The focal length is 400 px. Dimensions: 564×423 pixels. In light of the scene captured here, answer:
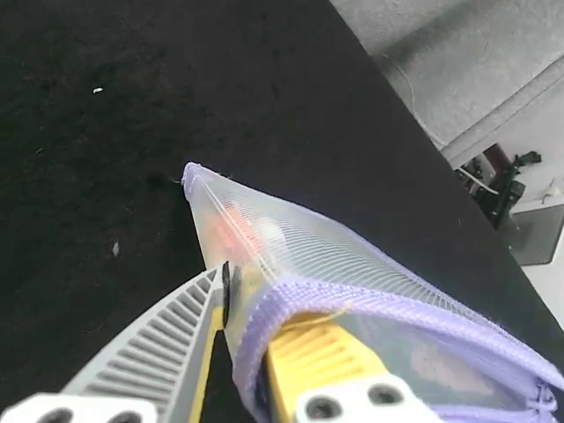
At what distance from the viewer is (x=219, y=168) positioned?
0.316 metres

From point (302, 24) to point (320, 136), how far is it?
118mm

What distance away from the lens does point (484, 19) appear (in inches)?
22.36

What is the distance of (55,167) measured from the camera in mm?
259

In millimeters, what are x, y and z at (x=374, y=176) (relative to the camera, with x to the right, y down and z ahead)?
(100, -29, 393)

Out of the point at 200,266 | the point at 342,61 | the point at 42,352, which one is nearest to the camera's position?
the point at 42,352

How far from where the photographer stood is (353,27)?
60.8 centimetres

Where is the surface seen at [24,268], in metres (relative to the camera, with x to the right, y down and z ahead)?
(-0.147, 0.037, 0.238)

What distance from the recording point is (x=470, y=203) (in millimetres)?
452

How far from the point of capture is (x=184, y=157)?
0.304 metres

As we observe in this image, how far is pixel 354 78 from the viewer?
414 millimetres

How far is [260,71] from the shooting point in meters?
0.359

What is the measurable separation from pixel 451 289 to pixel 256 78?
0.281m

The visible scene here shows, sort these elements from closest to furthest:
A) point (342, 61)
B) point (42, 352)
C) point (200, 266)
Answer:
point (42, 352), point (200, 266), point (342, 61)

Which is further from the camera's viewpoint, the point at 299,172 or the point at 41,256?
the point at 299,172

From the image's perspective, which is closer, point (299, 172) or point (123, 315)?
point (123, 315)

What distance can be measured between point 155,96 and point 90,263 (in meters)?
0.132

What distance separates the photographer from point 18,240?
0.787 feet

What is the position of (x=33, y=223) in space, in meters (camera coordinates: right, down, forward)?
(-0.146, 0.011, 0.246)

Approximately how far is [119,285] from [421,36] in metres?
0.595

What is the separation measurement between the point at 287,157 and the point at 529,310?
339 millimetres

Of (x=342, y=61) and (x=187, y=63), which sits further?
(x=342, y=61)

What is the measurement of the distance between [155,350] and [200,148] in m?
0.235
